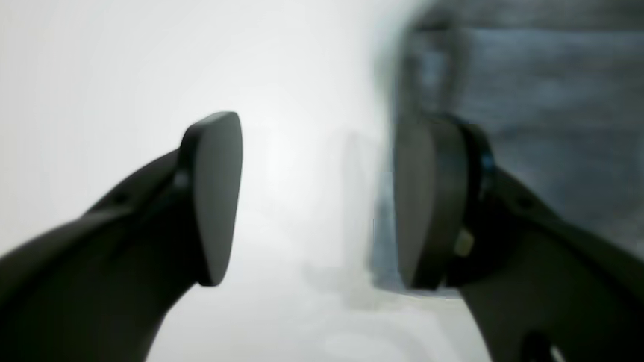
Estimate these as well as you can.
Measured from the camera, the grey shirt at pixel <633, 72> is 6 in away.
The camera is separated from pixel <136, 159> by 9 in.
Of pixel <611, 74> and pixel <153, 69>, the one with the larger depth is pixel <153, 69>.
